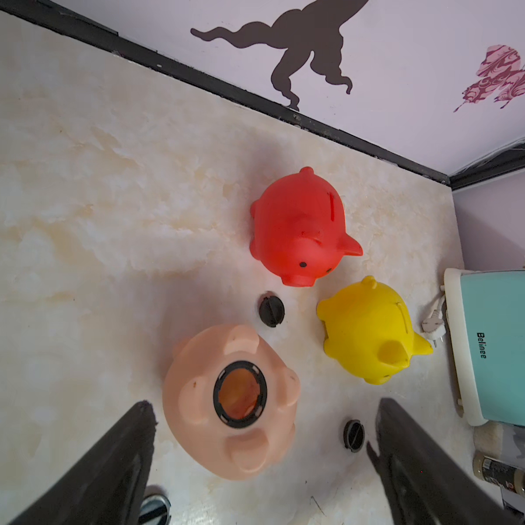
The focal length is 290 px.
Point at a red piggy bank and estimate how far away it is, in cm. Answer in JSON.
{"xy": [301, 243], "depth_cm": 29.0}
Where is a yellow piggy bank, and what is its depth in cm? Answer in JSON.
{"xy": [374, 341], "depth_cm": 33.9}
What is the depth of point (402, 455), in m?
0.078
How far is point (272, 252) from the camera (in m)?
0.313
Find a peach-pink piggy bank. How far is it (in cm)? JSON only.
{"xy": [231, 389], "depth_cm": 22.4}
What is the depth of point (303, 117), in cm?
48.9
